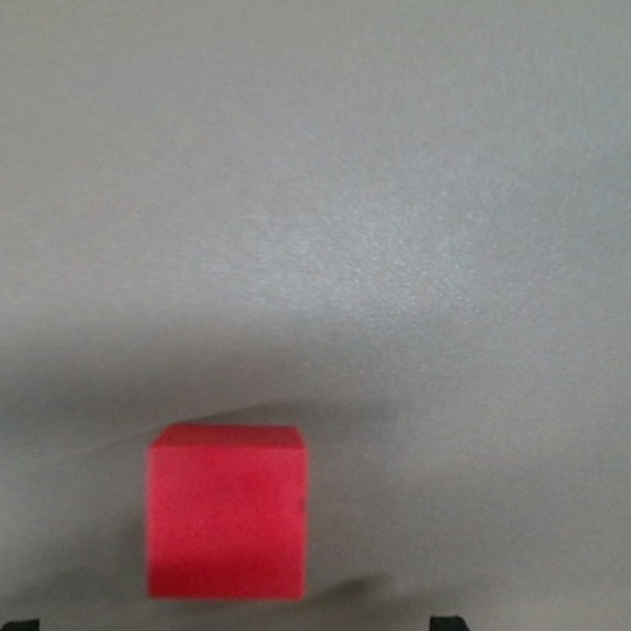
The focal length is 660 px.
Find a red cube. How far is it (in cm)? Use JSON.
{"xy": [227, 511], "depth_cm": 14.8}
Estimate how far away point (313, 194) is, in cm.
17.4
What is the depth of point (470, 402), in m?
0.180
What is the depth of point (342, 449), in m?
0.180
